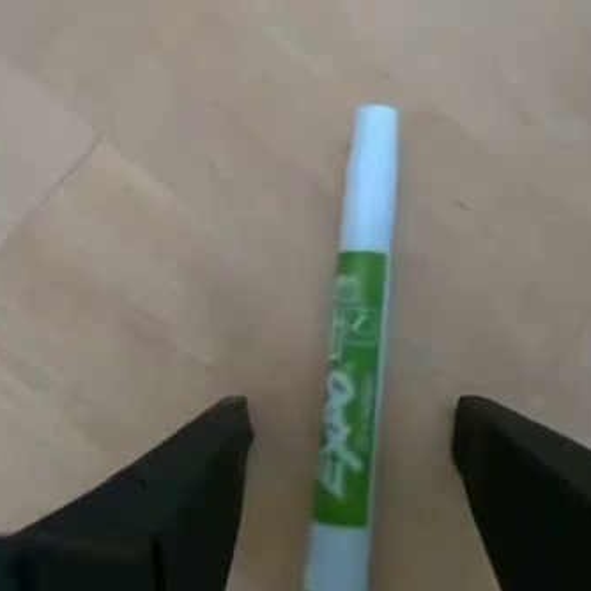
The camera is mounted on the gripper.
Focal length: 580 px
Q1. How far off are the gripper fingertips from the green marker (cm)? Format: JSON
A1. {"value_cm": 3.1}

